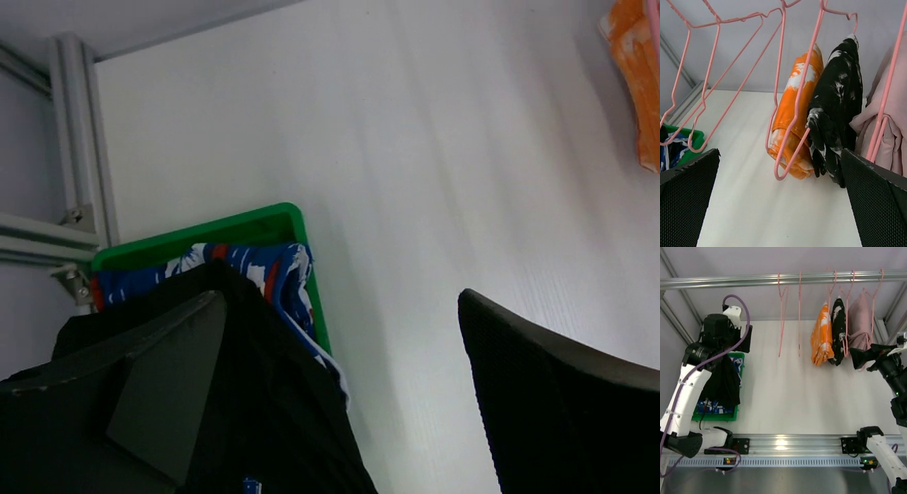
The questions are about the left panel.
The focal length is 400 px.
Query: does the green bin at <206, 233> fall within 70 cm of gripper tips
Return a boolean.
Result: true
